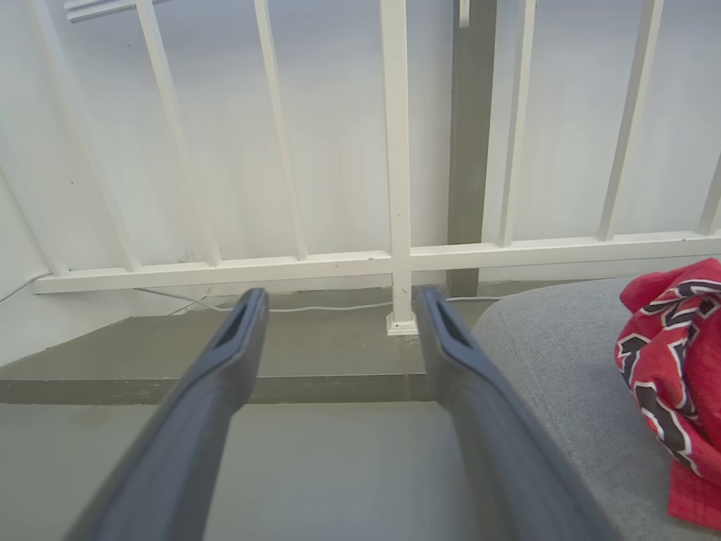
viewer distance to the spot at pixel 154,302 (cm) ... 98.7
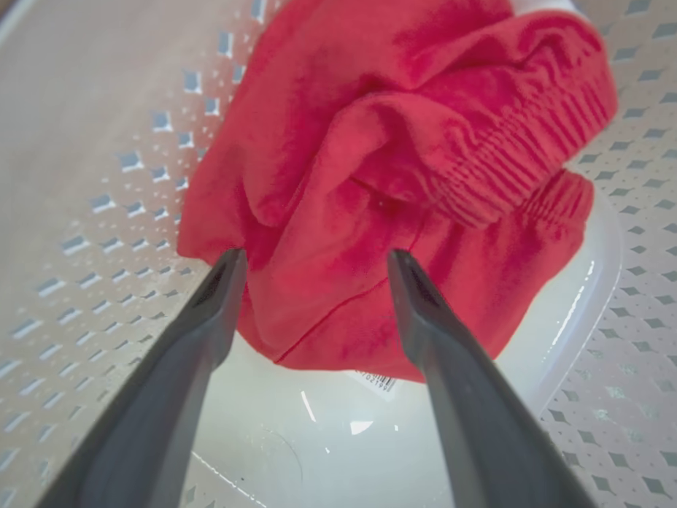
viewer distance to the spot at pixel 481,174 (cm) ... 8.1
